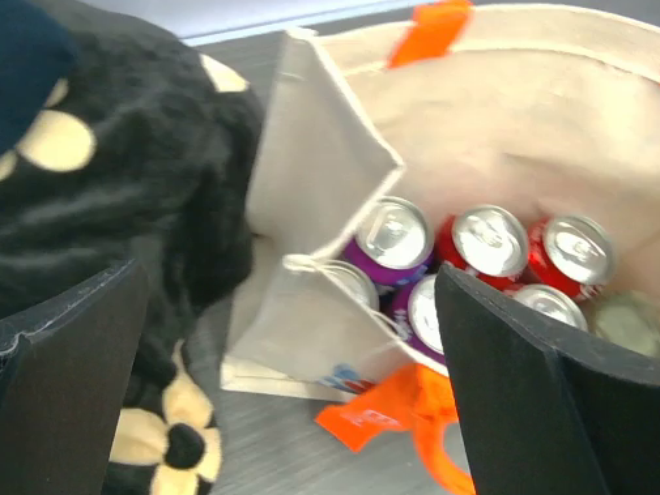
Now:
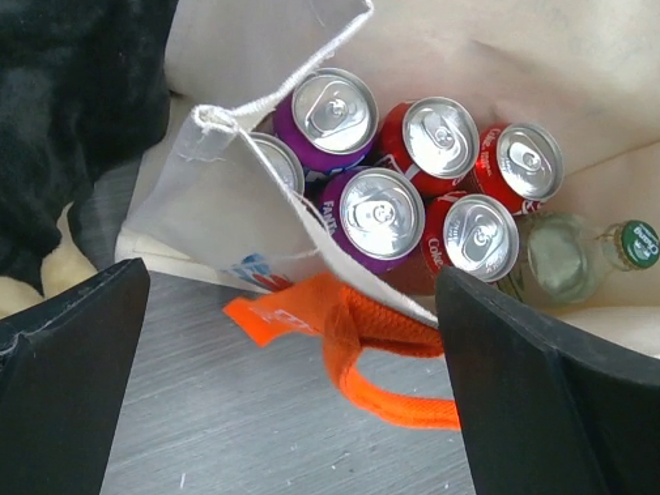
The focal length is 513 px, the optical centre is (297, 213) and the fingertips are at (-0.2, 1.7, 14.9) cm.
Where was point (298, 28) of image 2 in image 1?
[350, 180]
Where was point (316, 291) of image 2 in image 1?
[398, 383]
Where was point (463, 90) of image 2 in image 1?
[505, 194]
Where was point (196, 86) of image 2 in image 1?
[275, 229]
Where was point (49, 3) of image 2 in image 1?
[158, 185]
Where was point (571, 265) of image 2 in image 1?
[647, 340]
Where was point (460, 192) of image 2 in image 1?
[519, 285]
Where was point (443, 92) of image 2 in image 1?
[487, 198]
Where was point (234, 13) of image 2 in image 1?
[304, 173]
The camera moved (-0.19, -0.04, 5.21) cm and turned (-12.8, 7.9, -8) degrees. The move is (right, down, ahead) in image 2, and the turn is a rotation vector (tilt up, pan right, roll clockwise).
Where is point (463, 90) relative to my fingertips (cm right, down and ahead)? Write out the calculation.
Same point in image 1: (505, 194)
Lens distortion: small
Corrected for the turn = (505, 194) rotated by (12.8, -7.9, 8) degrees = (439, 104)
Disparity in x = 439 - 463 = -24 px
Pixels from centre = 439 - 297 = 142 px
Depth = (focal length * move right - pixels from centre * move ahead) / disparity = (513 * (-0.19) - 142 * 5.21) / (-24) = (-97.47 - 739.82) / (-24) = -837.29 / (-24) = 34.9 cm
Right of the camera = (x - centre x) * depth / focal length = (463 - 297) * 34.9 / 513 = 11.3 cm
Down from the camera = (y - centre y) * depth / focal length = (90 - 213) * 34.9 / 513 = -8.4 cm
From the fingertips = (right, down, depth) - fingertips = (11.3, -8.4, 34.9) - (-0.2, 1.7, 14.9) = (11.5, -10.1, 20.0) cm
Is that point where the fingertips would close? no
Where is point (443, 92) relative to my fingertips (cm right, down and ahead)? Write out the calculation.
Same point in image 1: (487, 198)
Lens distortion: small
Corrected for the turn = (487, 198) rotated by (12.8, -7.9, 8) degrees = (422, 106)
Disparity in x = 422 - 443 = -21 px
Pixels from centre = 422 - 297 = 125 px
Depth = (focal length * move right - pixels from centre * move ahead) / disparity = (513 * (-0.19) - 125 * 5.21) / (-21) = (-97.47 - 651.25) / (-21) = -748.72 / (-21) = 35.7 cm
Right of the camera = (x - centre x) * depth / focal length = (443 - 297) * 35.7 / 513 = 10.2 cm
Down from the camera = (y - centre y) * depth / focal length = (92 - 213) * 35.7 / 513 = -8.4 cm
From the fingertips = (right, down, depth) - fingertips = (10.2, -8.4, 35.7) - (-0.2, 1.7, 14.9) = (10.4, -10.1, 20.8) cm
Is that point where the fingertips would close? no
